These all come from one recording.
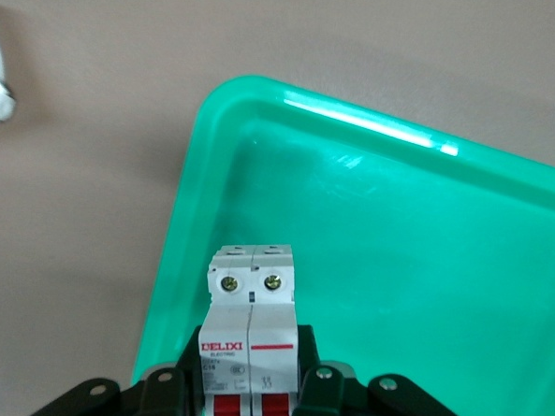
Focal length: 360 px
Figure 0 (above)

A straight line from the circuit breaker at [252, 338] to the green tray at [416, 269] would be 0.173 meters long.
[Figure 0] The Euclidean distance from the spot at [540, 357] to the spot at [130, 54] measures 0.377 meters.
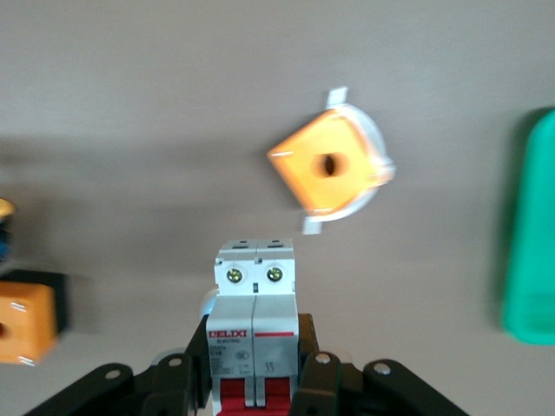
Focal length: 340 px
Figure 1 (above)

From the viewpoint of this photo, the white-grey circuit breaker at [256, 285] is 0.151 meters away.
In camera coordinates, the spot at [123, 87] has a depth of 0.348 meters.
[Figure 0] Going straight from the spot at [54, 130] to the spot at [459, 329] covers 0.336 meters.
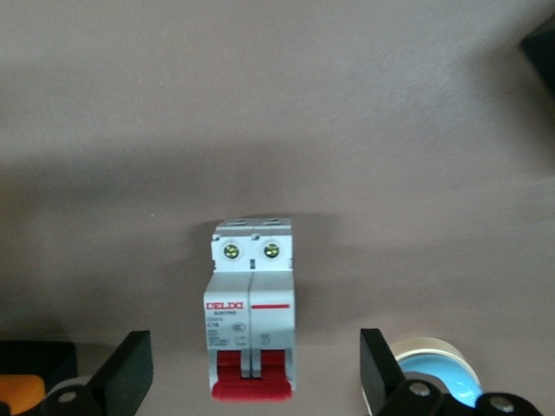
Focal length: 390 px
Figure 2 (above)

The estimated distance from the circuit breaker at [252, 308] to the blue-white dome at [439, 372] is 0.115 meters.
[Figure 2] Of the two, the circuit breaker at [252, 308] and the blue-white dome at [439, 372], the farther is the blue-white dome.
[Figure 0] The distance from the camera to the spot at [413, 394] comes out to 0.102 meters.
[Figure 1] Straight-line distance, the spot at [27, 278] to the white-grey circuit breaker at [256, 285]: 0.367 meters.
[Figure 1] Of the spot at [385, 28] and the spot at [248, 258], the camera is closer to the spot at [248, 258].
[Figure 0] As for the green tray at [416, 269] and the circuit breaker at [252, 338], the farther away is the green tray.
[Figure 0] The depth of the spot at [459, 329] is 0.273 meters.
